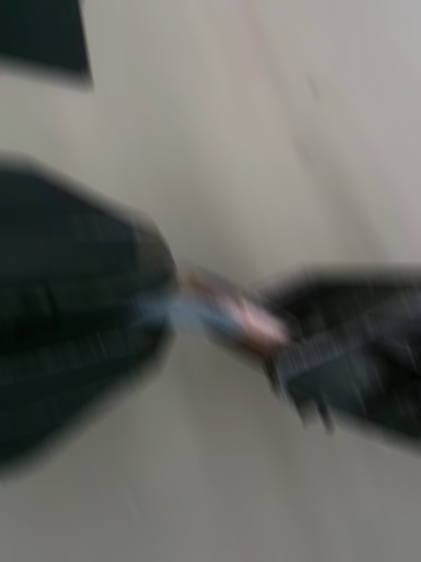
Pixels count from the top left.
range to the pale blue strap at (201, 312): 87 millimetres.
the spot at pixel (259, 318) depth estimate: 97 millimetres.
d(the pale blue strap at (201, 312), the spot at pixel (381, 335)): 30 millimetres.
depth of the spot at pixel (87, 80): 232 millimetres.
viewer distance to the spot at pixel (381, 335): 90 millimetres.
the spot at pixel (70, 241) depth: 63 millimetres.
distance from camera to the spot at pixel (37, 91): 216 millimetres.
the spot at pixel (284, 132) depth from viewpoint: 305 millimetres.
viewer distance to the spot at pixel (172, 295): 88 millimetres.
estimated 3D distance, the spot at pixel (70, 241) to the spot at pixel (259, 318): 44 millimetres.
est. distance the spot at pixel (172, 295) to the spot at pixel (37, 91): 164 millimetres.
